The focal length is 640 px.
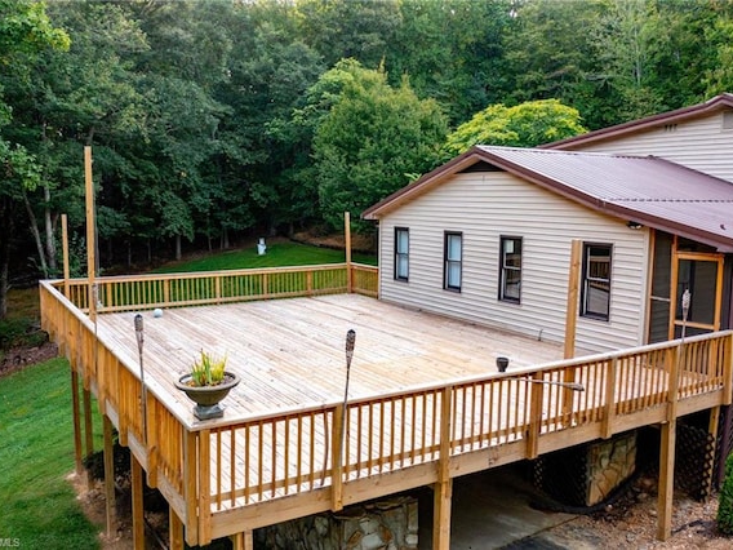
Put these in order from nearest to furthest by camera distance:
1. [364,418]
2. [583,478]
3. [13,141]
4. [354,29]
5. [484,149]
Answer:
[364,418], [583,478], [484,149], [13,141], [354,29]

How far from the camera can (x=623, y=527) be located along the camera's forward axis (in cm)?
823

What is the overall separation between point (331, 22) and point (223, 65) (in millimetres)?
7852

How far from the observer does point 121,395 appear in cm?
684

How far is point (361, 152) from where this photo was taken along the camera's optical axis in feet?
76.1

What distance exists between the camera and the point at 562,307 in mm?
10863

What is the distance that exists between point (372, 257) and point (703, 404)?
68.2 ft

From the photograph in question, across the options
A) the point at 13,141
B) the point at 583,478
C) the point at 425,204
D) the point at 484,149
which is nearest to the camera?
the point at 583,478

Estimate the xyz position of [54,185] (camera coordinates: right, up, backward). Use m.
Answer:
(-10.61, 3.06, -22.17)

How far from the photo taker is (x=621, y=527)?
823cm

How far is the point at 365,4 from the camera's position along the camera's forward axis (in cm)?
3623

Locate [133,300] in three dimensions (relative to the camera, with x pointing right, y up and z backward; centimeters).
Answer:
(-510, -55, -1424)

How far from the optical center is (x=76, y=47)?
22372 mm

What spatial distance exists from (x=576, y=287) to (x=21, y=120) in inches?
820

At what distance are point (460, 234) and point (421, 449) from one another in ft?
24.9

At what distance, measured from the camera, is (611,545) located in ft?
25.5

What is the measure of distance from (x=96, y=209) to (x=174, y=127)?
195 inches

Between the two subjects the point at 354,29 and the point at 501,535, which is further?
the point at 354,29

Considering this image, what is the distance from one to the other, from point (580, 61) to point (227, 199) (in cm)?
1970

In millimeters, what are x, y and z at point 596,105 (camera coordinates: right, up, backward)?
(11346, 8356, -31549)

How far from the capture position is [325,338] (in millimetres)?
11319

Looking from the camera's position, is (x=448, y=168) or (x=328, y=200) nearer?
(x=448, y=168)
